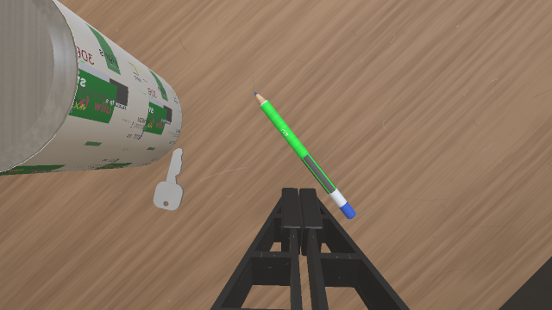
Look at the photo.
How far into the scene is the key near 171,185, counting from the camera? I need it in centimetres. Leave out the unit.

18.7

Ranking the can near 76,96 and the pen near 305,157 by distance from the camera, which comes out farther?

pen

Estimate the camera's range to the spot at pixel 477,277. I need it in centimetres. Leave out the unit.

19.4

For the log: distance between the pen near 305,157 and the can near 76,96? I need it in centimetres. Leave out the unit.

13.6

Is the spot at pixel 441,238 in excess of 10 cm from the lens?

yes

how far behind the spot at pixel 155,96, depth-wise, is the spot at pixel 218,143? I need it in centimetres. Leave out the unit.

4.7

Is the separation between the spot at pixel 186,248 and the camera under 10 cm?

no

